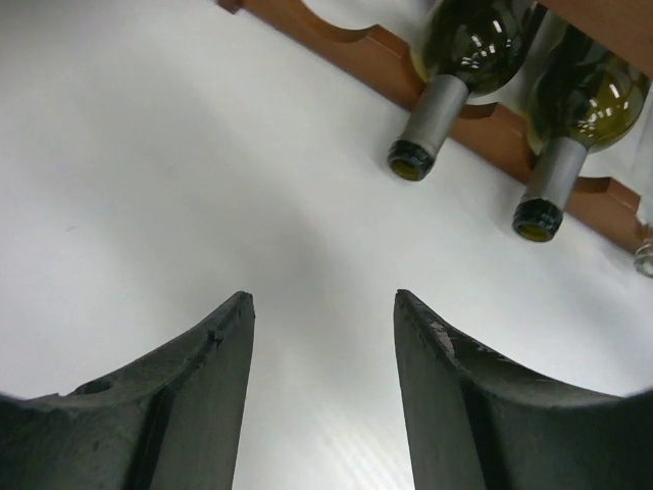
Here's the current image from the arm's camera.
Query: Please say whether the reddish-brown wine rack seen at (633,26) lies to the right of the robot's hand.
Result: yes
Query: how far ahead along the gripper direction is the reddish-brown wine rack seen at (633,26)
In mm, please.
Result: 134 mm or so.
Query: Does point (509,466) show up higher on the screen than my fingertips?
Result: No.
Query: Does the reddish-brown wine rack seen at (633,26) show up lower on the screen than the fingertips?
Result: No.
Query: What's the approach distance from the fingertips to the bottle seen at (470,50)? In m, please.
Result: Something like 0.195 m.
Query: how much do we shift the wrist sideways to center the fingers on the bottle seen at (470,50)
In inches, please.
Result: Just about 3.7 in right.
